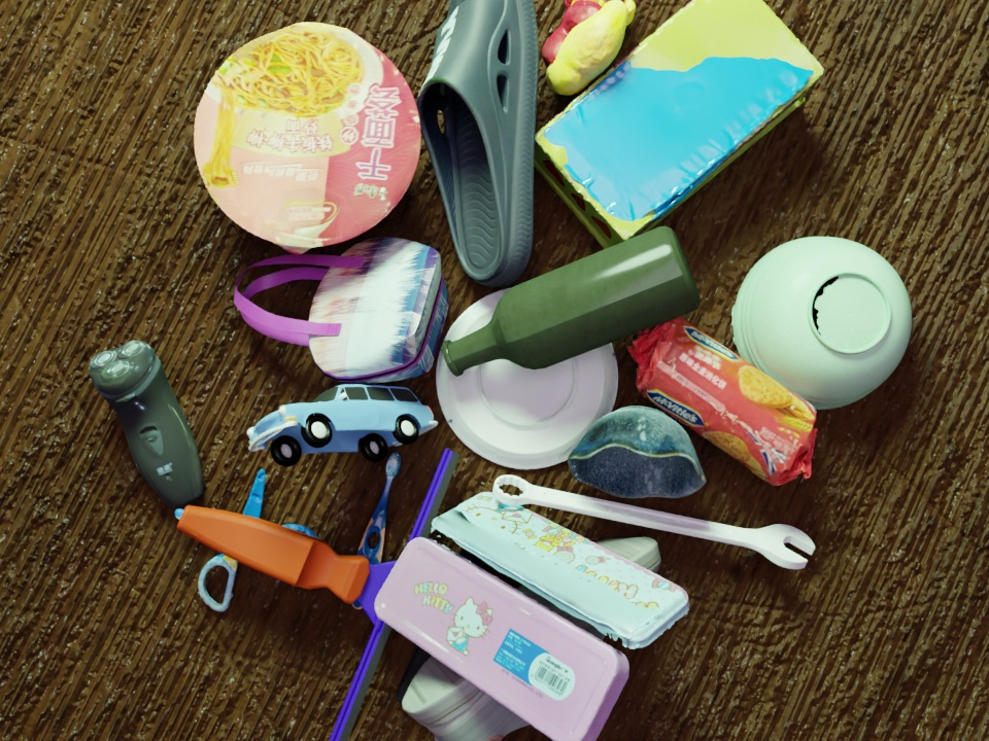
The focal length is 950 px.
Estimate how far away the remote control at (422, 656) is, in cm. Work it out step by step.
Edge pixels: (484, 562), (395, 698)
True span parallel to the image plane ≈ 13.6 cm
Apparent span = √((484 - 395)² + (698 - 562)²) = 163 px
Depth = focal length · true span / apparent span = 950 · 13.6 / 163 = 79.3 cm
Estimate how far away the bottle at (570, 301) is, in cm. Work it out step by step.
Edge pixels: (443, 358), (687, 264)
True span parallel to the image plane ≈ 20.9 cm
Apparent span = √((687 - 443)² + (358 - 264)²) = 261 px
Depth = focal length · true span / apparent span = 950 · 20.9 / 261 = 76.1 cm
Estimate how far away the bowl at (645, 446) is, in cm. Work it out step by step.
Edge pixels: (567, 460), (700, 461)
True span parallel to the image plane ≈ 10.8 cm
Apparent span = √((700 - 567)² + (461 - 460)²) = 133 px
Depth = focal length · true span / apparent span = 950 · 10.8 / 133 = 77.1 cm
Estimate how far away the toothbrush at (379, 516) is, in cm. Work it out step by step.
Edge pixels: (394, 451), (370, 563)
True span parallel to the image plane ≈ 9.6 cm
Apparent span = √((394 - 370)² + (563 - 451)²) = 115 px
Depth = focal length · true span / apparent span = 950 · 9.6 / 115 = 79.3 cm
